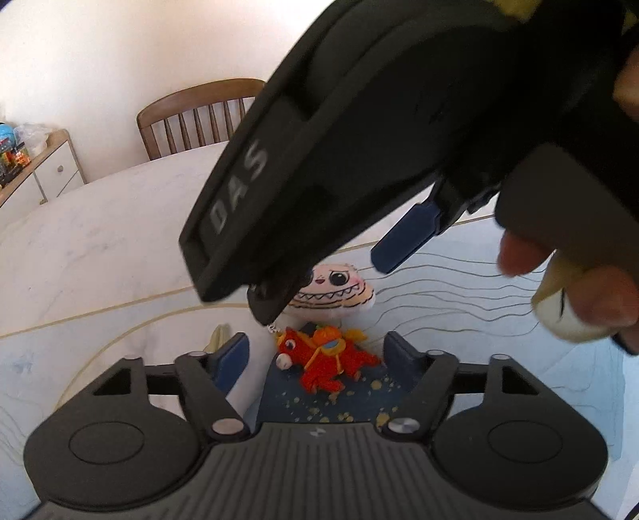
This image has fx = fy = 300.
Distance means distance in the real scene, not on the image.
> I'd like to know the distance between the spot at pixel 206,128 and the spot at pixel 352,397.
103.1 centimeters.
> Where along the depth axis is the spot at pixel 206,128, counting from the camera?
91.9 centimeters.
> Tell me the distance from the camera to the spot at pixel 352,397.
14.2 centimeters.
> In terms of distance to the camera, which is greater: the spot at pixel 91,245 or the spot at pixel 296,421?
The spot at pixel 91,245.
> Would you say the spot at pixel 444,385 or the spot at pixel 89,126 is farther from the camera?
The spot at pixel 89,126.
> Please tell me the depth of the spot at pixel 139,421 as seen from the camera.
5.6 centimeters.
